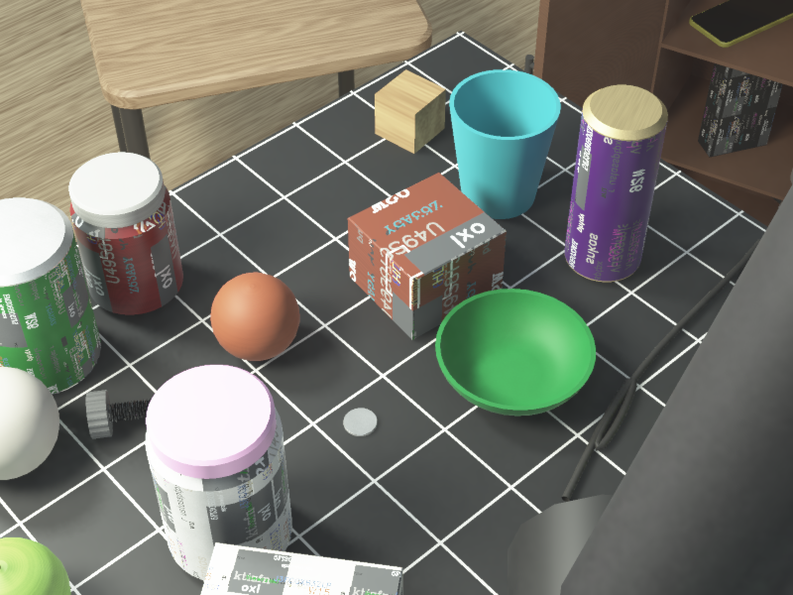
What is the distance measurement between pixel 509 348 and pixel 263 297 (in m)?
0.16

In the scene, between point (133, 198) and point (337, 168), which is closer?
point (133, 198)

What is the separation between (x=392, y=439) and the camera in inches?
32.40

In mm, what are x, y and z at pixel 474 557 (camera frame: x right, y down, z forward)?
(45, 149, 766)

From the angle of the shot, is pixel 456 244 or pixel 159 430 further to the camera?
pixel 456 244

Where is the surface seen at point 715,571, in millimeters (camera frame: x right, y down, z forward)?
(117, 101, 491)

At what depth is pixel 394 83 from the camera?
1002 mm

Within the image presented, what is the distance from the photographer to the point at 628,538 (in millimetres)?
521

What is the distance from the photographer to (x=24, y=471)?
78.0 cm

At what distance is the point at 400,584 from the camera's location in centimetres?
68.3

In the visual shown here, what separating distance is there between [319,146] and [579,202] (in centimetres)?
23.1

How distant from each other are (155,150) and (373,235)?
150.1 centimetres

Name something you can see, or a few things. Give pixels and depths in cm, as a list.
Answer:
- cup [497, 160]: 90.5 cm
- bowl [514, 351]: 86.6 cm

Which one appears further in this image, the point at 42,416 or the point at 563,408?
the point at 563,408

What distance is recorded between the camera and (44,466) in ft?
2.66

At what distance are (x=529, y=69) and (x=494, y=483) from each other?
99.6cm

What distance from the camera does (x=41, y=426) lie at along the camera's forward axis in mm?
773

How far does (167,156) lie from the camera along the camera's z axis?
2285 mm
